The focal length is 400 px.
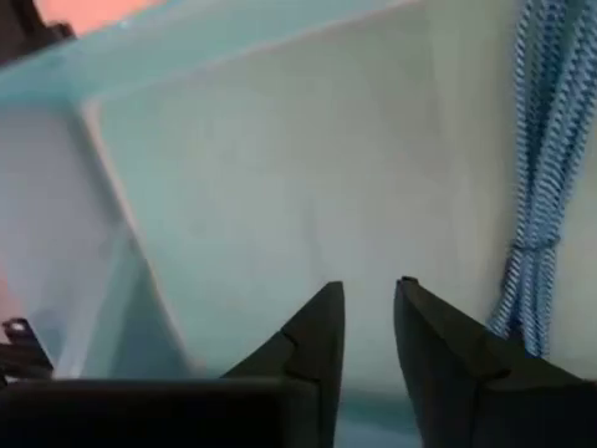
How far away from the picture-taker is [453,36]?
13.0 cm

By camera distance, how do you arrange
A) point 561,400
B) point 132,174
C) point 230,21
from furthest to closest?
1. point 132,174
2. point 230,21
3. point 561,400

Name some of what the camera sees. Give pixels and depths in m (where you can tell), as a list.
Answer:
- blue-and-white braided cable [550,162]
- bin [300,187]: 0.182 m

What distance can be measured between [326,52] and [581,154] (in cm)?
9.7

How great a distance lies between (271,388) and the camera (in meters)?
0.035

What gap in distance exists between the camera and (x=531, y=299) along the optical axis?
14.6 centimetres

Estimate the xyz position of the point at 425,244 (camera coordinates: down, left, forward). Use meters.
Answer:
(0.009, -0.053, 0.163)

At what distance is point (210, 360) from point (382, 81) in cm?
20.3

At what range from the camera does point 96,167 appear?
237 millimetres

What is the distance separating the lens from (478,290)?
0.522 ft

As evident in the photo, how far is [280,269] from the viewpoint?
208mm

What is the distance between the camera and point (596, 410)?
3.4 cm

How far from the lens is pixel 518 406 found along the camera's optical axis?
4.6cm

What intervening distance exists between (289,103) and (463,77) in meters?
0.070

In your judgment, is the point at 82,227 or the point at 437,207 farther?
the point at 82,227

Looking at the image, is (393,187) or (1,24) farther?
(1,24)

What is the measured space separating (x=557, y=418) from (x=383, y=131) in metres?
0.128

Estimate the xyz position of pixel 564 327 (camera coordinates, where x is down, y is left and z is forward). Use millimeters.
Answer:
(41, -105, 151)
